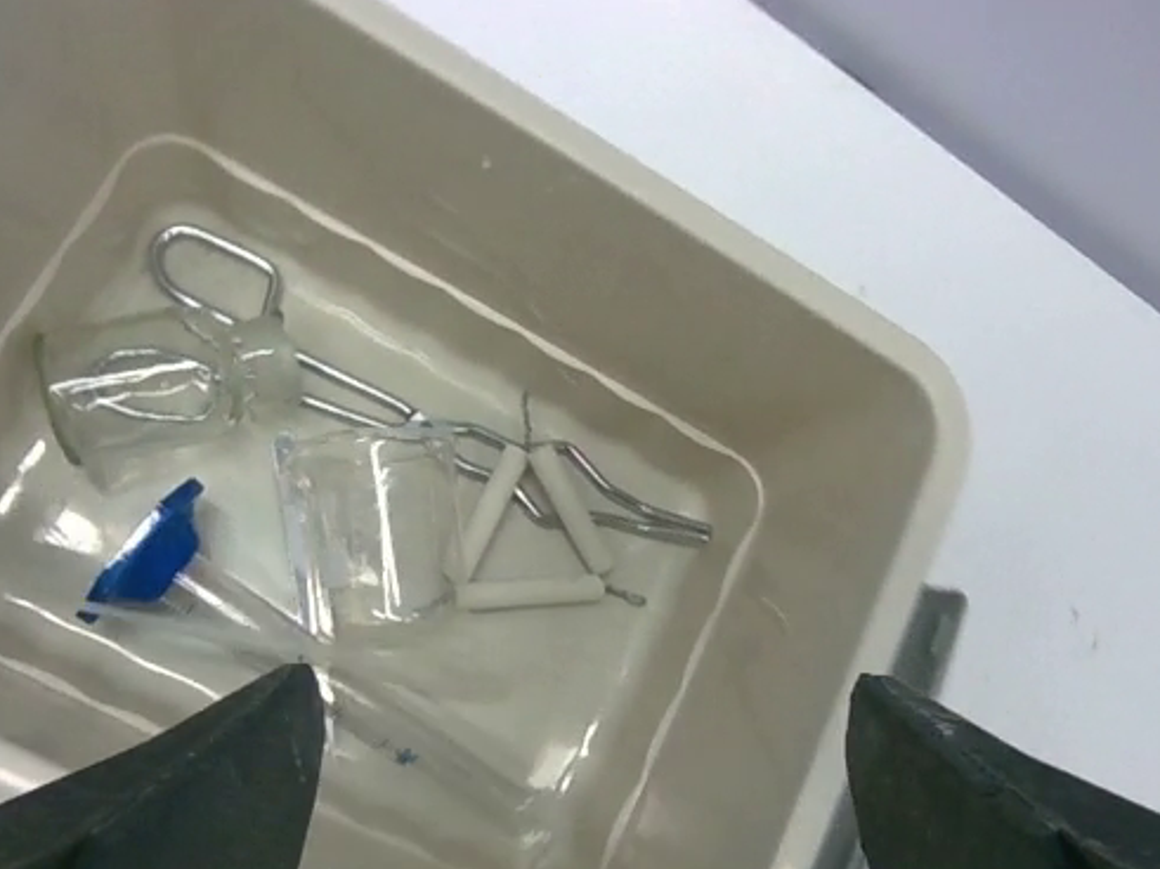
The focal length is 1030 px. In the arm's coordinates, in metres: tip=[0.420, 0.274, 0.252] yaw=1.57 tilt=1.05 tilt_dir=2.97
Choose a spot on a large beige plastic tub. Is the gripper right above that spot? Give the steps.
Large beige plastic tub: at (48, 121)
Where the gripper would land: (397, 699)
Gap right in the picture ≈ -0.112 m
Gap up in the picture ≈ 0.160 m
Picture right, in the arm's axes = (cos(yaw), sin(yaw)) = (cos(1.57), sin(1.57)) = (0.001, 1.000)
Picture up, in the arm's axes = (-sin(yaw), cos(yaw)) = (-1.000, 0.001)
Move = gap right × picture right + gap up × picture up = -0.112 × (0.001, 1.000) + 0.160 × (-1.000, 0.001) = (-0.160, -0.112) m
Target = tip + move = (0.420, 0.274) + (-0.160, -0.112) = (0.260, 0.162) m
Distance to move = √((-0.160)² + (-0.112)²) = 0.195 m
Lined up (within 0.02 m)? 0.195 ≥ 0.02, so no
